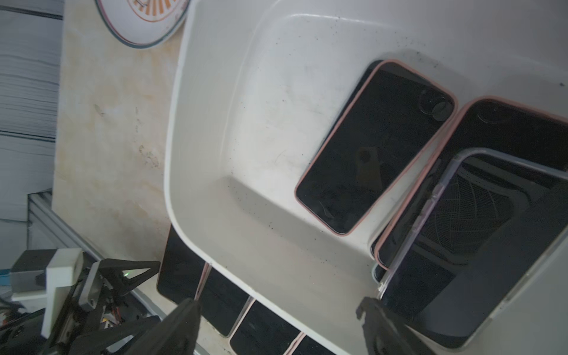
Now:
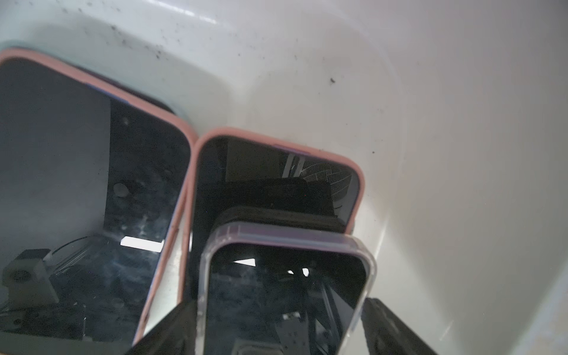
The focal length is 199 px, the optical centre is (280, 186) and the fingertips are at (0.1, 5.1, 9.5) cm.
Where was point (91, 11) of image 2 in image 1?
[410, 46]
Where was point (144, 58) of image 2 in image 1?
[428, 67]
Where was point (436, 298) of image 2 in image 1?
out of view
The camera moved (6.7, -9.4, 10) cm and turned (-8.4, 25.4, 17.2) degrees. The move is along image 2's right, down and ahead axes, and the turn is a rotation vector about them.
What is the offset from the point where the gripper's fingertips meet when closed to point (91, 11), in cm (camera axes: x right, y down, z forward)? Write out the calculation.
In image 1: (410, 46)
Lens distortion: small
Corrected for the turn = (410, 46) rotated by (8.4, -25.4, -17.2) degrees = (268, 0)
Shift in x = 268 - 91 = 177 px
Pixels from centre = 268 - 280 = -12 px
Depth = (focal length * move right - pixels from centre * move ahead) / shift = (199 * 6.7 - (-12) * 10) / 177 = (1333.3 - (-120)) / 177 = 1453.3 / 177 = 8.2 cm
Right of the camera: about -7.8 cm
Down from the camera: about -6.7 cm
Offset = (right, down, depth) - fingertips = (-7.8, -6.7, 8.2) - (0.1, 5.1, 9.5) = (-7.9, -11.8, -1.3) cm
Would closing now pinch that exact spot? no
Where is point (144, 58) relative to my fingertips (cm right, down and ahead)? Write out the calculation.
In image 1: (428, 67)
Lens distortion: small
Corrected for the turn = (428, 67) rotated by (8.4, -25.4, -17.2) degrees = (289, 23)
Shift in x = 289 - 144 = 145 px
Pixels from centre = 289 - 280 = 9 px
Depth = (focal length * move right - pixels from centre * move ahead) / shift = (199 * 6.7 - 9 * 10) / 145 = (1333.3 - 90) / 145 = 1243.3 / 145 = 8.6 cm
Right of the camera: about -5.9 cm
Down from the camera: about -5.2 cm
Offset = (right, down, depth) - fingertips = (-5.9, -5.2, 8.6) - (0.1, 5.1, 9.5) = (-6.0, -10.3, -0.9) cm
Would closing now pinch that exact spot? no
